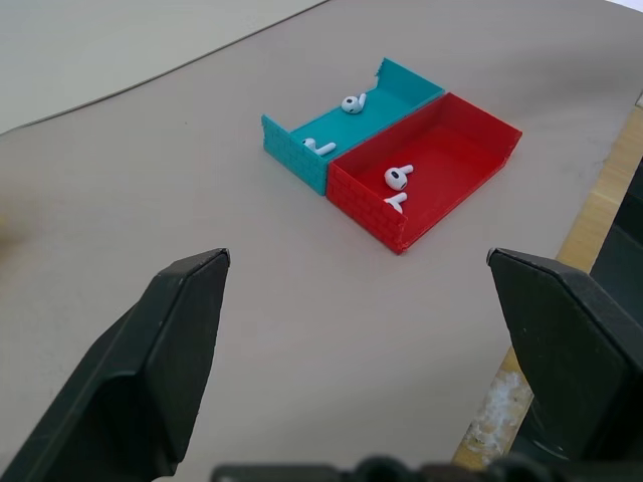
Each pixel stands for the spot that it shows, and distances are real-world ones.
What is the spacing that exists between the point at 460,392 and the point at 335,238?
0.121 metres

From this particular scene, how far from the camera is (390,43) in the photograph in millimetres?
447

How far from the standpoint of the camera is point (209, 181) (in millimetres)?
295

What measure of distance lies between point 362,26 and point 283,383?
0.430 metres

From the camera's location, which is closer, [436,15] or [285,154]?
[285,154]

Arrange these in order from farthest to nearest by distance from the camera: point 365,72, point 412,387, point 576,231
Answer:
point 365,72
point 576,231
point 412,387

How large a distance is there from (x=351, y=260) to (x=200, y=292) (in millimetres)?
182

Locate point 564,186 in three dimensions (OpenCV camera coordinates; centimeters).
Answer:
(19.7, -4.6, 31.9)

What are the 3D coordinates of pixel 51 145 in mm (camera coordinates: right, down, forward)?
(-219, -78, 312)

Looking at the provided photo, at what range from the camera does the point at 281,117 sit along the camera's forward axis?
34.8cm

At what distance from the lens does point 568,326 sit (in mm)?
71

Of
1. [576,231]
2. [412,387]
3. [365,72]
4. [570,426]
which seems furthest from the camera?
[365,72]

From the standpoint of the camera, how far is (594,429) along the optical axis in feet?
0.214

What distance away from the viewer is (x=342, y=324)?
23.1 cm

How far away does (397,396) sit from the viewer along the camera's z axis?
20.8 cm

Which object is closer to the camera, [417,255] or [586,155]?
[417,255]

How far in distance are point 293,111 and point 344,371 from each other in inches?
9.39

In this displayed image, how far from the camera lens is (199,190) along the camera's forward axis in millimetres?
289

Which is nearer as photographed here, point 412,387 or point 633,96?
point 412,387

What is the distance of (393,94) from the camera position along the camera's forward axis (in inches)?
14.82

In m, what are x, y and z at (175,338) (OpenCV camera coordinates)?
(-0.026, 0.017, 0.069)

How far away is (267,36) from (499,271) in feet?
1.415

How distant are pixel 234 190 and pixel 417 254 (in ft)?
0.458
